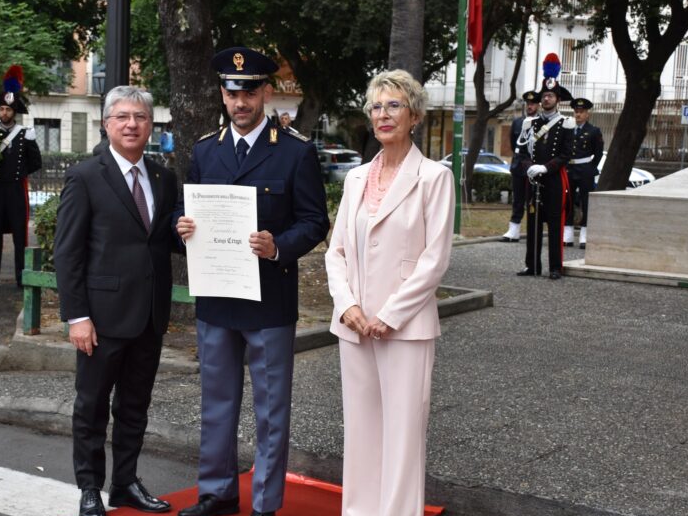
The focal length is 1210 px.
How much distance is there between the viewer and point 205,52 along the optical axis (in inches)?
386

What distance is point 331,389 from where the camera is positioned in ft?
26.1

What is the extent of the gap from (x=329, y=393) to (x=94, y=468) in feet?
7.94

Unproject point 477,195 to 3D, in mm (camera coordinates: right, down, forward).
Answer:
(3914, -1833, 35830)

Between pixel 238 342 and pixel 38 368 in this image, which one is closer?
pixel 238 342

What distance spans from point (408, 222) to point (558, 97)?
9.23m

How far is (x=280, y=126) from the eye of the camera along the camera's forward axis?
5.67 m

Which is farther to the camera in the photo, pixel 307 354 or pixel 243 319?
pixel 307 354

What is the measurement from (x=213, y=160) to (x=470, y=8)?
1410cm

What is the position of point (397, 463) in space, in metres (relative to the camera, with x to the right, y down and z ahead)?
(0.23, 0.87, 5.13)

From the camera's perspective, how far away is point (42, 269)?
975 centimetres

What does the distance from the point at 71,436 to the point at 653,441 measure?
3401mm

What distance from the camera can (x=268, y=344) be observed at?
5494 mm

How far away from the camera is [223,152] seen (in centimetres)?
557

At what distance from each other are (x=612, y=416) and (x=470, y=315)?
3.81 metres

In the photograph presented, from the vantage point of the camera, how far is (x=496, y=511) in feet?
19.1

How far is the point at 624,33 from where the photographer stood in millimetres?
23501

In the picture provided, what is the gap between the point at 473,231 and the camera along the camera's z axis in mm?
20937

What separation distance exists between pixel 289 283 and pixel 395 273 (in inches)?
23.9

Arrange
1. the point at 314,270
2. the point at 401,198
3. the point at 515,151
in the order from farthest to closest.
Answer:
the point at 515,151 > the point at 314,270 > the point at 401,198

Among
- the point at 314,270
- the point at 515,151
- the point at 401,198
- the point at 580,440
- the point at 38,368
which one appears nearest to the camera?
the point at 401,198

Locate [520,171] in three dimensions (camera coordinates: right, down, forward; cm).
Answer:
(239, -117, 1657)
